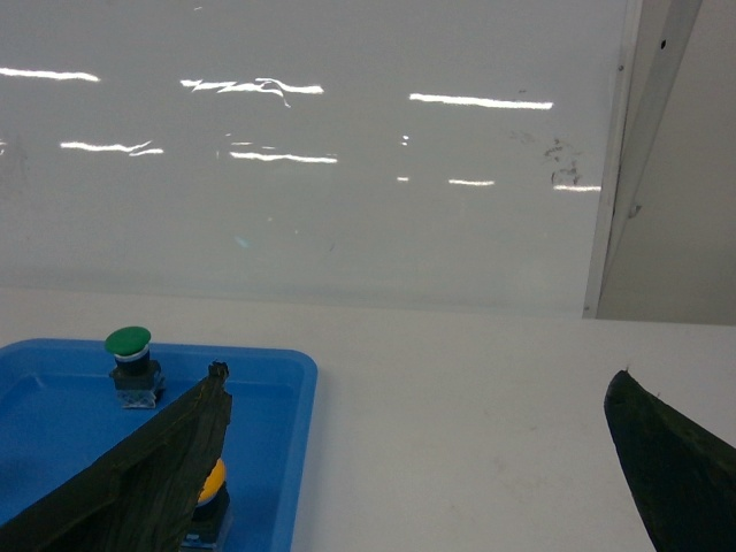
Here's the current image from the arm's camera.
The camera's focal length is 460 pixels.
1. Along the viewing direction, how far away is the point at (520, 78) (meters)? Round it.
0.59 m
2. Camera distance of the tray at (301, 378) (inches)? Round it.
18 in
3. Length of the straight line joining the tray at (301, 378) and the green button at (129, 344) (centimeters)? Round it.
16 cm
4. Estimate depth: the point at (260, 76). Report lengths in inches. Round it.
23 in
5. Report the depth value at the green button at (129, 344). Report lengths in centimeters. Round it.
40 cm
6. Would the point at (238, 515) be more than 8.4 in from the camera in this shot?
Yes
